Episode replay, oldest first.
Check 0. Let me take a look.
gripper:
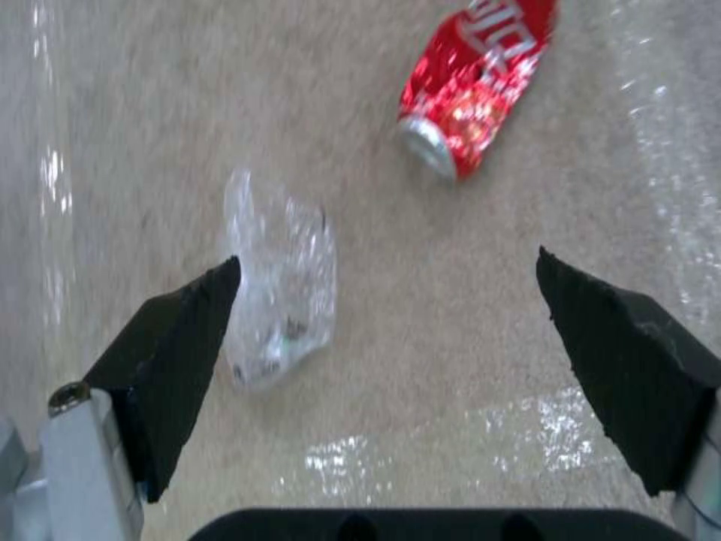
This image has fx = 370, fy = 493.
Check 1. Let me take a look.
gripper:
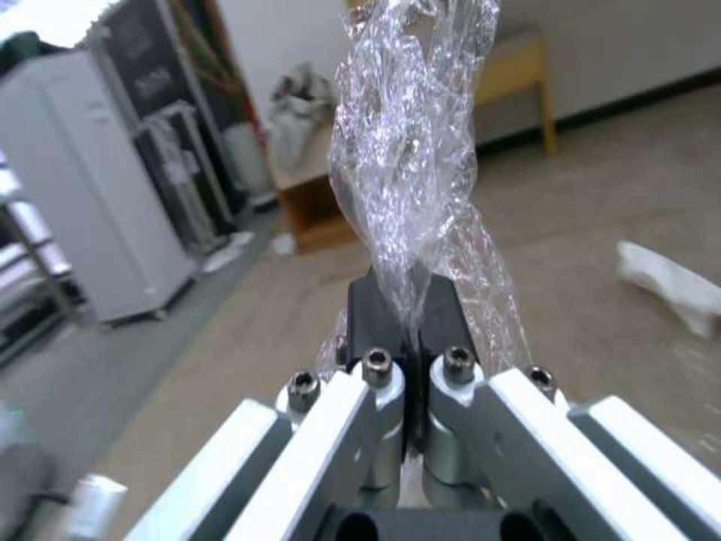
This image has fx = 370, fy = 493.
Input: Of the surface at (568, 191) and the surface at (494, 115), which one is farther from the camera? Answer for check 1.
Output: surface at (494, 115)
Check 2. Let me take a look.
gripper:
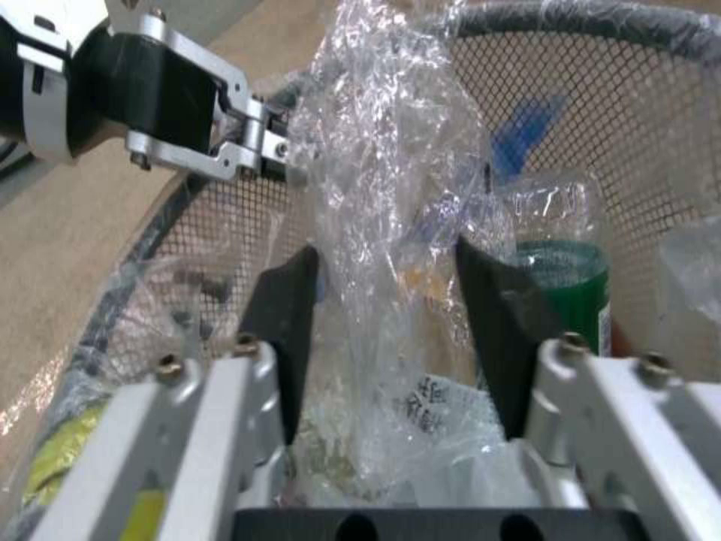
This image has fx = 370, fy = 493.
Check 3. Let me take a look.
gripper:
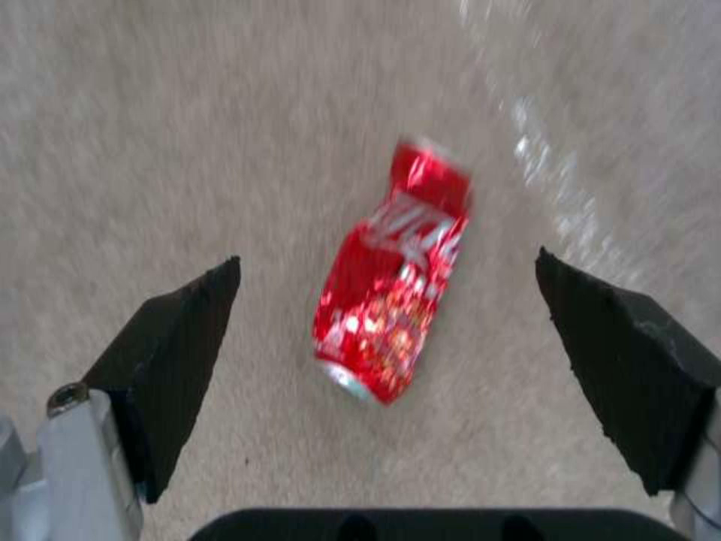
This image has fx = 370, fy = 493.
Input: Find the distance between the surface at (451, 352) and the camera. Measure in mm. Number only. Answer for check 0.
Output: 285
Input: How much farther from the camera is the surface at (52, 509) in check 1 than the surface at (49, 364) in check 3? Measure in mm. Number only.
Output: 863
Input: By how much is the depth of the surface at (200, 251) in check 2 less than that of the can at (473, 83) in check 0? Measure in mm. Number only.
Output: 75
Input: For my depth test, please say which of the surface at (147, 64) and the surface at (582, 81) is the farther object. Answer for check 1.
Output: surface at (147, 64)
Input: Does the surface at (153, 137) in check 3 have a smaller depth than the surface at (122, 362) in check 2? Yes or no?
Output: no
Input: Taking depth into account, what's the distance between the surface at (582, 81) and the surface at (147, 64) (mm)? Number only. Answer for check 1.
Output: 2687
